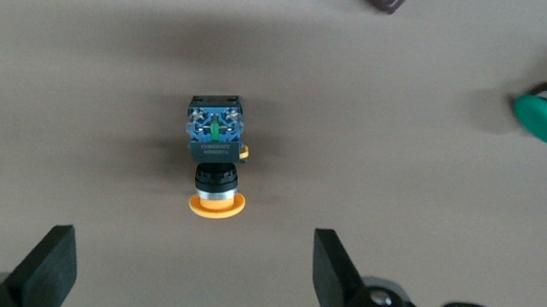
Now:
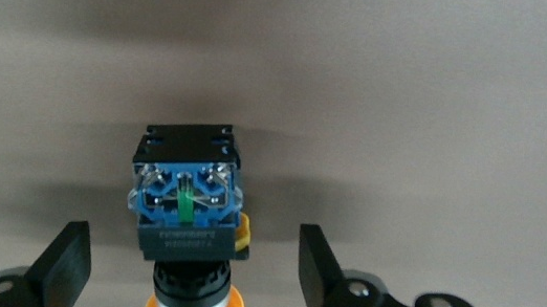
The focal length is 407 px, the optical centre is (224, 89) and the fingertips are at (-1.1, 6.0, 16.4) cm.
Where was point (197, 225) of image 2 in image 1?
[220, 142]
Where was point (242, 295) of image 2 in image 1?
[244, 196]
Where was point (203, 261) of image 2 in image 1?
[223, 163]
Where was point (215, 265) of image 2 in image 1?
[229, 168]
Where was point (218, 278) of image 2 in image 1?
[231, 175]
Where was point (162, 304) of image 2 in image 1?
[200, 190]
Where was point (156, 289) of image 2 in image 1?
[197, 183]
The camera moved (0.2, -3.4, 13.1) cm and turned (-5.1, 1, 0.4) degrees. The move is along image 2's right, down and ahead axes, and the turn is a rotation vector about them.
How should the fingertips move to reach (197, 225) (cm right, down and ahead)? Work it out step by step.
Same point in image 1: (220, 142)
Lens distortion: small
With the camera's turn undone = (220, 142) rotated by (5.1, -1, -0.4) degrees = (213, 106)
Parallax in y = 106 - 225 = -119 px
Pixels from centre = 106 - 89 = 17 px
Depth = (focal length * move down - pixels from centre * move ahead) / parallax = (407 * (-3.4) - 17 * 13.1) / (-119) = (-1383.8 - 222.7) / (-119) = -1606.5 / (-119) = 13.5 cm
Right of the camera = (x - centre x) * depth / focal length = (197 - 224) * 13.5 / 407 = -0.9 cm
Down from the camera = (y - centre y) * depth / focal length = (225 - 89) * 13.5 / 407 = 4.5 cm
Offset = (right, down, depth) - fingertips = (-0.9, 4.5, 13.5) - (-1.1, 6.0, 16.4) = (0.2, -1.5, -2.9) cm
If I closed now, would that point be between the fingertips? no
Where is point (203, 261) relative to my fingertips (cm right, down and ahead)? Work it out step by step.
Same point in image 1: (223, 163)
Lens distortion: small
With the camera's turn undone = (223, 163) rotated by (5.1, -1, -0.4) degrees = (216, 126)
Parallax in y = 126 - 261 = -135 px
Pixels from centre = 126 - 89 = 37 px
Depth = (focal length * move down - pixels from centre * move ahead) / parallax = (407 * (-3.4) - 37 * 13.1) / (-135) = (-1383.8 - 484.7) / (-135) = -1868.5 / (-135) = 13.8 cm
Right of the camera = (x - centre x) * depth / focal length = (203 - 224) * 13.8 / 407 = -0.7 cm
Down from the camera = (y - centre y) * depth / focal length = (261 - 89) * 13.8 / 407 = 5.8 cm
Offset = (right, down, depth) - fingertips = (-0.7, 5.8, 13.8) - (-1.1, 6.0, 16.4) = (0.4, -0.2, -2.6) cm
If I closed now, would that point be between the fingertips? maybe
